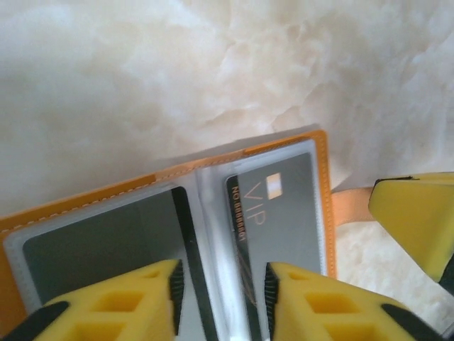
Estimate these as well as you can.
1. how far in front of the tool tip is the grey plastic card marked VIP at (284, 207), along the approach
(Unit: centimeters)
4.5
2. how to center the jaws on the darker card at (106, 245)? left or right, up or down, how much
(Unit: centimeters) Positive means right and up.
[-4.0, 0.9]
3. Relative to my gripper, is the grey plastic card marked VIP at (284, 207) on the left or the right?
right
